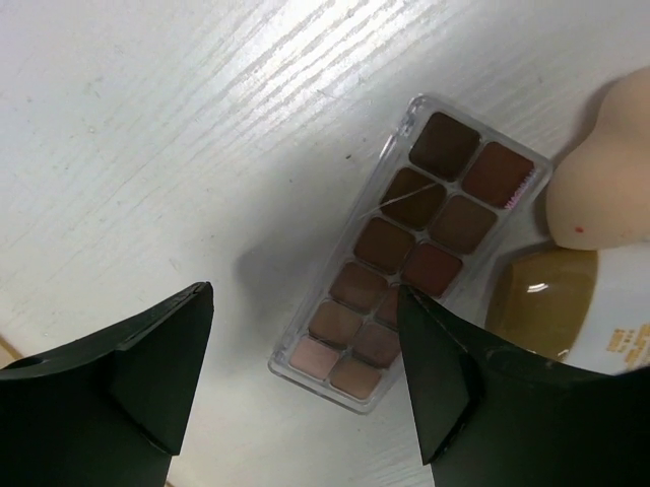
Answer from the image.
**Question:** Could you work out the distance between the slim case at (406, 245) and the spot at (410, 360) in cm?
**Answer:** 4.7 centimeters

**Question:** Compute the norm of the vector from the spot at (495, 437) to the spot at (439, 191). In cm, please.
**Answer:** 9.5 centimeters

**Question:** Quick one: how much further out is the slim case at (406, 245) than the spot at (290, 28) in cm?
**Answer:** 2.1 centimeters

**Question:** Depth reading at the spot at (410, 360) in cm?
**Answer:** 12.6 centimeters

**Question:** Depth reading at the spot at (141, 248) in cm?
**Answer:** 17.6 centimeters

**Question:** Okay, the spot at (495, 437) versus the spot at (280, 129): which one's closer to the camera?
**Answer:** the spot at (495, 437)

**Question:** Any idea how far the spot at (423, 127) is from the spot at (280, 129) in cm?
**Answer:** 5.1 centimeters

